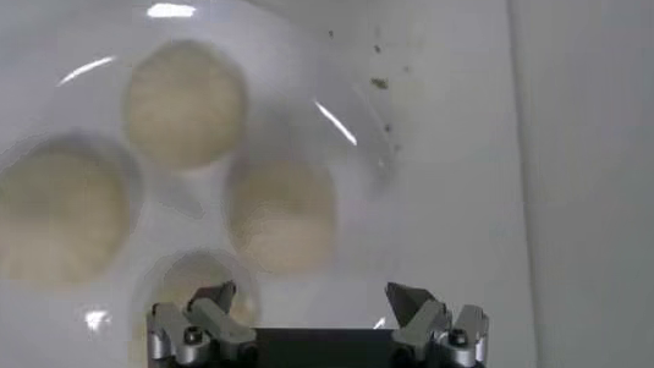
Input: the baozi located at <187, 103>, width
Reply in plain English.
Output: About 0.082 metres, judging by the image.
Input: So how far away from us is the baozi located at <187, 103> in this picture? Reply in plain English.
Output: 0.277 metres or so.
